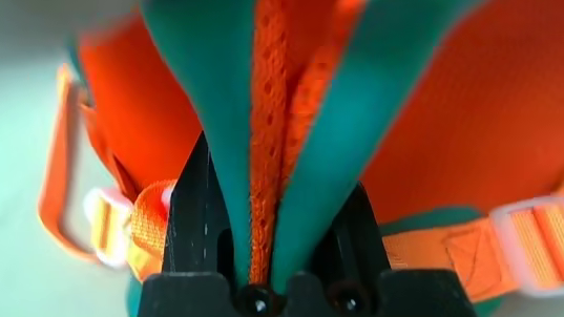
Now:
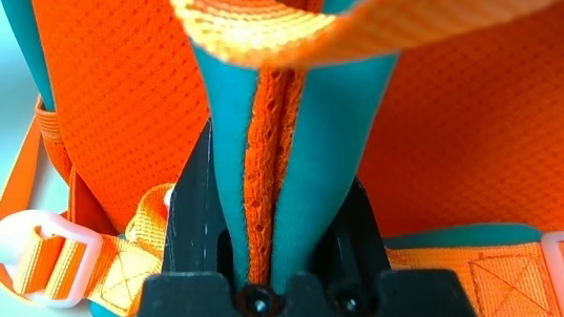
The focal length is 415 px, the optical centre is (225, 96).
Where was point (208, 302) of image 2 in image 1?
on the gripper
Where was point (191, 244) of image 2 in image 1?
on the gripper
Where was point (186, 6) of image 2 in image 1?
moved
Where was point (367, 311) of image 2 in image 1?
on the gripper
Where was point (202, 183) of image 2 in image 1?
on the gripper
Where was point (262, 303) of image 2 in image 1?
on the gripper
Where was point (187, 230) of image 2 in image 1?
on the gripper
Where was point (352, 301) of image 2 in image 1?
on the gripper
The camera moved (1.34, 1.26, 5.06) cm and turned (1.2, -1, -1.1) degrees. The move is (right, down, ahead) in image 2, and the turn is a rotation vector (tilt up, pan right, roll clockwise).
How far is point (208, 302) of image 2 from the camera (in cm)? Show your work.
In image 1: it moves with the camera, so can't triangulate
Depth by eye ≈ 6.3 cm
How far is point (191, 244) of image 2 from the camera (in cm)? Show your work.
In image 1: it moves with the camera, so can't triangulate
Depth by eye ≈ 7.7 cm
